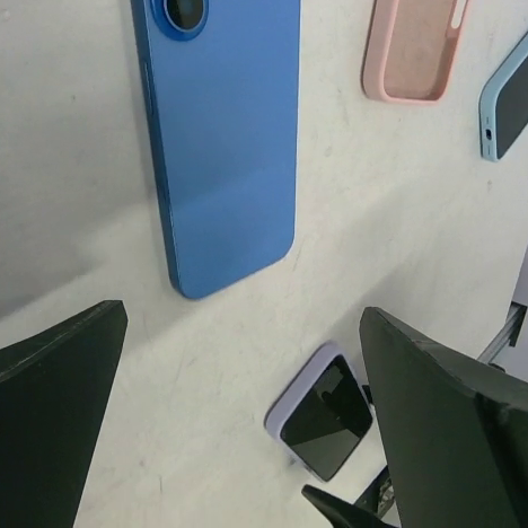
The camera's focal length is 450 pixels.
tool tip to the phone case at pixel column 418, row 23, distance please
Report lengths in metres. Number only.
0.192
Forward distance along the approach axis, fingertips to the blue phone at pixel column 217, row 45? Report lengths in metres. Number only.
0.078
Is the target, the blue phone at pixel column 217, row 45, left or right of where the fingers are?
left
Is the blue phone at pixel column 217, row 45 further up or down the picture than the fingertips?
up
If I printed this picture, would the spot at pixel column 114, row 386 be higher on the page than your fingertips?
no
